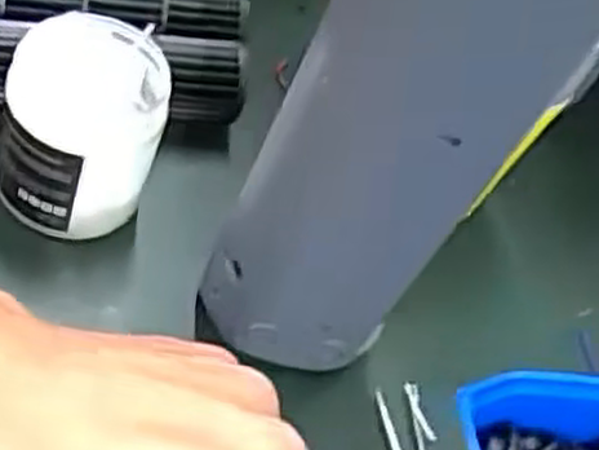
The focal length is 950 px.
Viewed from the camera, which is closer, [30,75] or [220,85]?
[30,75]

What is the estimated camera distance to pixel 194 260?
477mm

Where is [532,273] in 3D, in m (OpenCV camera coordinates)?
(0.120, 0.026, 0.550)

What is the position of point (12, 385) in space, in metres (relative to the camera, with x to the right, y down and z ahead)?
(-0.083, 0.047, 0.269)

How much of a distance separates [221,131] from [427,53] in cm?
19.0

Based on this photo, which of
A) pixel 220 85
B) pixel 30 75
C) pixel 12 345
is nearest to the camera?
pixel 12 345

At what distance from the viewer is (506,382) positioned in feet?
1.346

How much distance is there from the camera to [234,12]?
1.779 ft

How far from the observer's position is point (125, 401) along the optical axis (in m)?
0.280

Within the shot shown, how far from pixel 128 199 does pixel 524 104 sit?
0.179 meters

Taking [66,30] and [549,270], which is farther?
[549,270]

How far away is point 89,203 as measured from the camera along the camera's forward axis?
1.430ft

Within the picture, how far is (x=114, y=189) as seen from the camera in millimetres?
436

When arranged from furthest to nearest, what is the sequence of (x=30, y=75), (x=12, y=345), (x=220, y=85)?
(x=220, y=85) > (x=30, y=75) > (x=12, y=345)

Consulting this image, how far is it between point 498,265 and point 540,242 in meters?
0.031

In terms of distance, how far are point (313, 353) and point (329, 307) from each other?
1.21 inches

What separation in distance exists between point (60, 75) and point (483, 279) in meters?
0.252

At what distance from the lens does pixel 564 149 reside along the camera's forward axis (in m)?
0.633

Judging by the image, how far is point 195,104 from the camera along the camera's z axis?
529 mm

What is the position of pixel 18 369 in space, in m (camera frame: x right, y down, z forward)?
(-0.083, 0.043, 0.273)

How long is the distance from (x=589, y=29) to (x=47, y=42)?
22.6 cm

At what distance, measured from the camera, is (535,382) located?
1.352 ft
